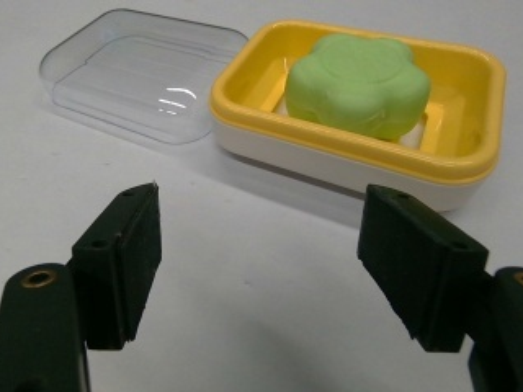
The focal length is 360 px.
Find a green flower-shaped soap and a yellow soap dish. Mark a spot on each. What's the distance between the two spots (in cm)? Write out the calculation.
Green flower-shaped soap: pixel (360, 84), depth ≈ 15.4 cm
Yellow soap dish: pixel (482, 90), depth ≈ 17.0 cm
Difference in the image plane ≈ 6.5 cm
Depth difference = 17.0 − 15.4 = 1.6 cm
Total distance = √(difference in the image plane² + depth difference²) = √(6.5² + 1.6²) = 6.7 cm
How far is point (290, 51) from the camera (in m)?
0.22
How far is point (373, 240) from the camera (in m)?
0.09
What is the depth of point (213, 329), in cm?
14.1
